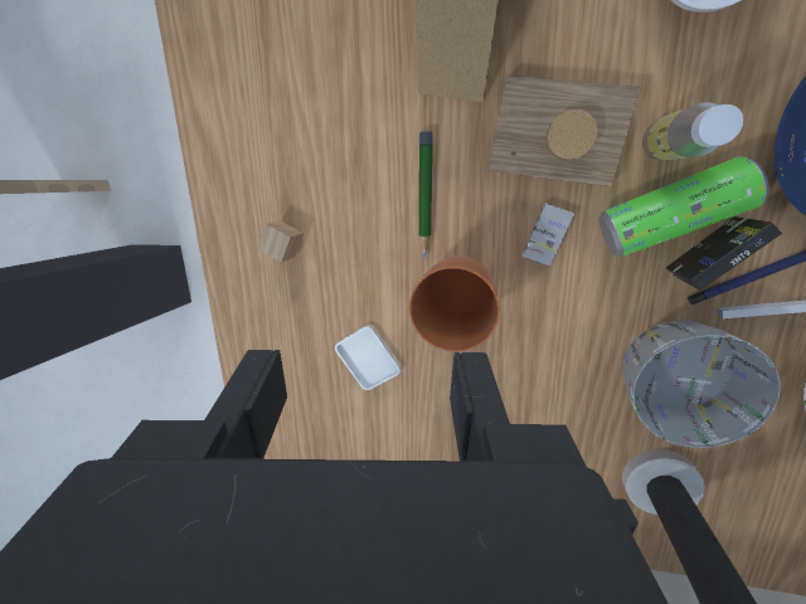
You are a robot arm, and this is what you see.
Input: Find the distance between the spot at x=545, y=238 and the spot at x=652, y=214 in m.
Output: 0.105 m
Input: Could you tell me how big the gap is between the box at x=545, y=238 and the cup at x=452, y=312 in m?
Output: 0.042 m
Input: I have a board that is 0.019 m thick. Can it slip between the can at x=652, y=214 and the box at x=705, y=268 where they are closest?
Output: no
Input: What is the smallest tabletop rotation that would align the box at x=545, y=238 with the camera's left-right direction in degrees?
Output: 72°
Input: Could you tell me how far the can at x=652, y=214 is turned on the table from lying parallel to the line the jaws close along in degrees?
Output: 26°
